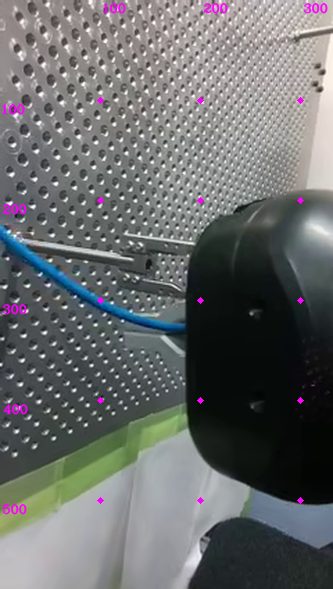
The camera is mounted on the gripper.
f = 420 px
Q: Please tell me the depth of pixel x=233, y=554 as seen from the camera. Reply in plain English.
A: Approximately 77.0 centimetres.
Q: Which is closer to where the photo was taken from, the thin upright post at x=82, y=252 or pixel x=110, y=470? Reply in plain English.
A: The closer one is the thin upright post at x=82, y=252.
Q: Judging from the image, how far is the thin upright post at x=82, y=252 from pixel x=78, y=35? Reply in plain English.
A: About 18.2 centimetres.
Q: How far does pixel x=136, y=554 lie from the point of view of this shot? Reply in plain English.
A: It's about 54.8 centimetres away.
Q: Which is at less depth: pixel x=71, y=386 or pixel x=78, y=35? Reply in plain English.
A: Pixel x=78, y=35 is nearer.
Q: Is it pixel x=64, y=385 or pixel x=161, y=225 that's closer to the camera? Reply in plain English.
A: The nearer one is pixel x=64, y=385.
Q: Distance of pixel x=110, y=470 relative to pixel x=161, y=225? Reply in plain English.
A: Looks like 26.9 centimetres.
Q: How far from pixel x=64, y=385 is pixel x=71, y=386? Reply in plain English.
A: They're about 0.8 centimetres apart.
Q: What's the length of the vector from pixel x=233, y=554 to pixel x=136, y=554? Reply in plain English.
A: Close to 30.9 centimetres.
